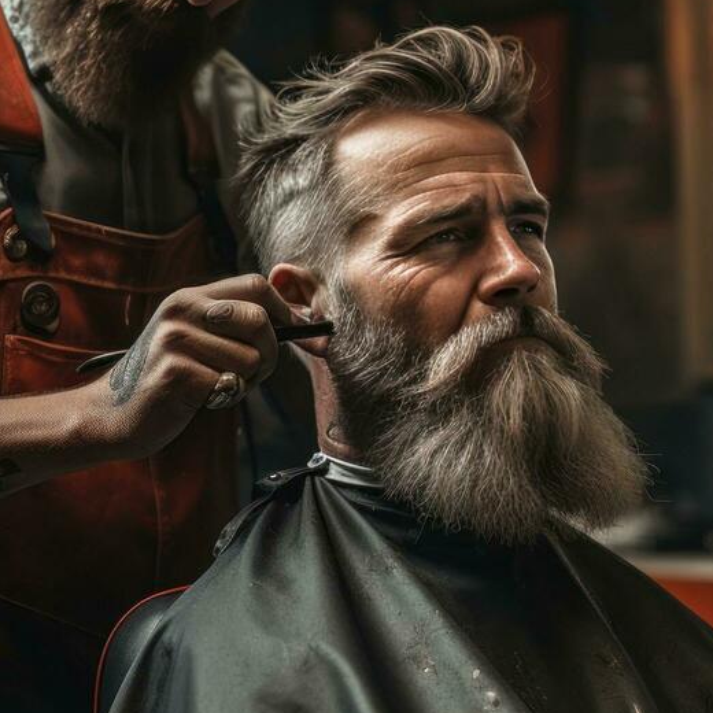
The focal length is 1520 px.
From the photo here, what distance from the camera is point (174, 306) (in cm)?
158

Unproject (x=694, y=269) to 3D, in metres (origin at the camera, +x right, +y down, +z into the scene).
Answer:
(0.96, -0.25, 4.30)

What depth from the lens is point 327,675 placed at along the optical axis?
1594 mm

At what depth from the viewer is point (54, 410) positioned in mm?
1584

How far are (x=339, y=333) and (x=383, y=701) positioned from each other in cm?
48

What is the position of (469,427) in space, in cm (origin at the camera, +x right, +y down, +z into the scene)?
(13, 8, 177)

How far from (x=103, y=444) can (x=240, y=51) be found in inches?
108

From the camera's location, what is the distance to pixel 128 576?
190 cm

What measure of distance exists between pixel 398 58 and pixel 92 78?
1.27 feet

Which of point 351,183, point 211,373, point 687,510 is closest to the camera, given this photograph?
point 211,373

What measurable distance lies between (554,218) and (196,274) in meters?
2.68

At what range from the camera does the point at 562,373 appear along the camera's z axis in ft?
5.94

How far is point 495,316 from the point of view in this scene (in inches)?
70.9

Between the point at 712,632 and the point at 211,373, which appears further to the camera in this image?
the point at 712,632

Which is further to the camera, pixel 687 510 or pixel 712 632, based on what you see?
pixel 687 510

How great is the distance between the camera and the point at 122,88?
187cm

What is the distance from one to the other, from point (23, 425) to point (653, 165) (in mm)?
3112

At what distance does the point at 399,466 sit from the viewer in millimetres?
1805

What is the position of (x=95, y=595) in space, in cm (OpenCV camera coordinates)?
(-32, 29, 188)

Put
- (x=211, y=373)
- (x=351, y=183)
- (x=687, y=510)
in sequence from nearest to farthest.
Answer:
(x=211, y=373) < (x=351, y=183) < (x=687, y=510)

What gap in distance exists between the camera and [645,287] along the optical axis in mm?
4395

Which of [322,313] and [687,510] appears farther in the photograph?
[687,510]

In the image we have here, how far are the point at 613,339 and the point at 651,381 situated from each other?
0.17 metres
